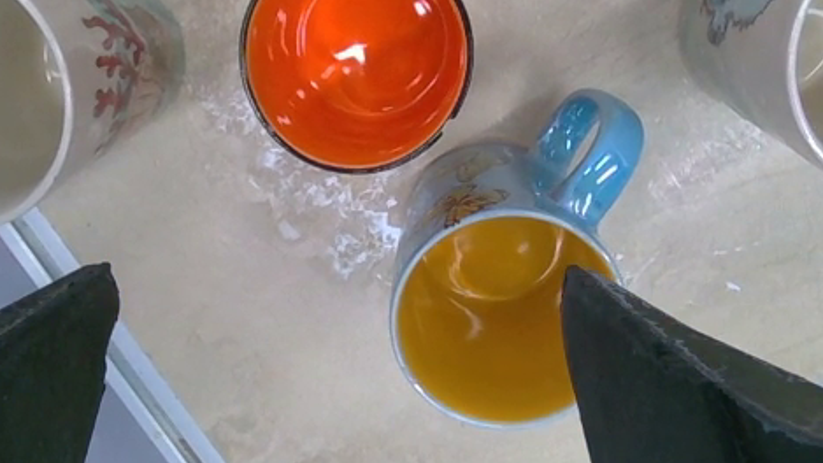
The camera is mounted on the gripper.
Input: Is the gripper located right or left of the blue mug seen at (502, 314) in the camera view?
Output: left
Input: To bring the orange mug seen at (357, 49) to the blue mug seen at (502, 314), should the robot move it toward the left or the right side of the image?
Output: right
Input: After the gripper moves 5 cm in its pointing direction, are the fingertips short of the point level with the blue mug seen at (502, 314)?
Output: Yes.
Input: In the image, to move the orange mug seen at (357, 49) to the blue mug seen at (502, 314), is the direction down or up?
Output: down
